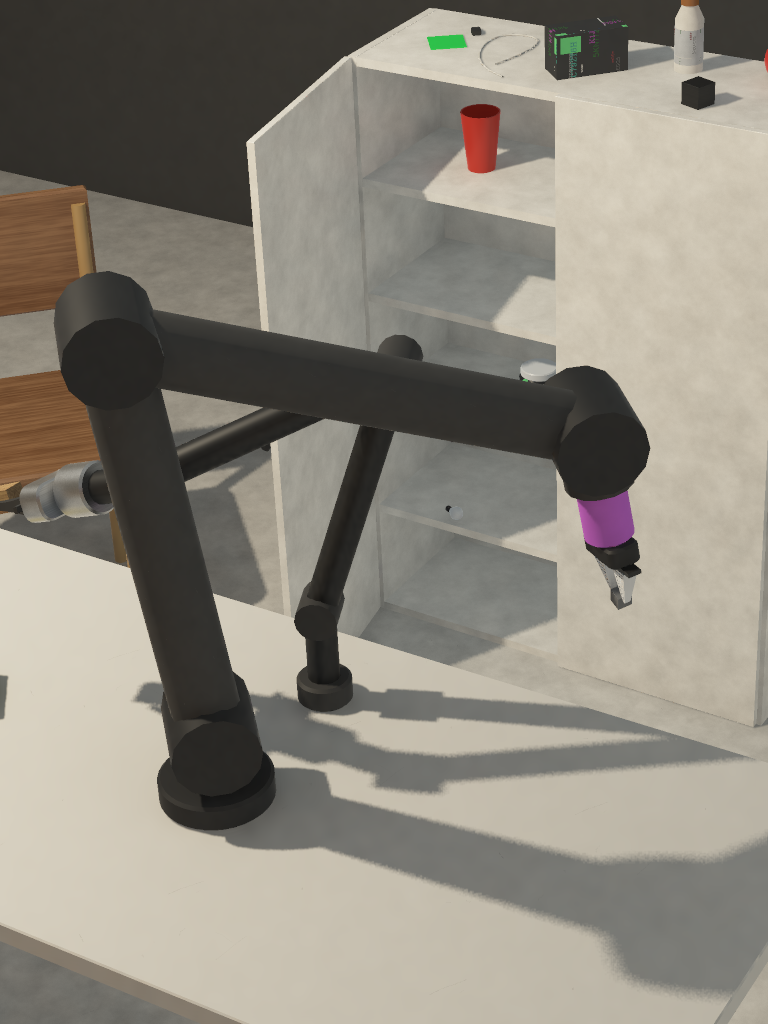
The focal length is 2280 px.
How far apart are the point at (168, 342) and the point at (375, 559) in real space, point to point in m?
Just about 2.18 m.
I'm trying to figure out how much farther back the point at (375, 559) is than the point at (620, 123). Any idea in m?
0.78 m farther.
the point at (34, 511) further from lens than the point at (725, 565)
Reply YES or NO.
NO
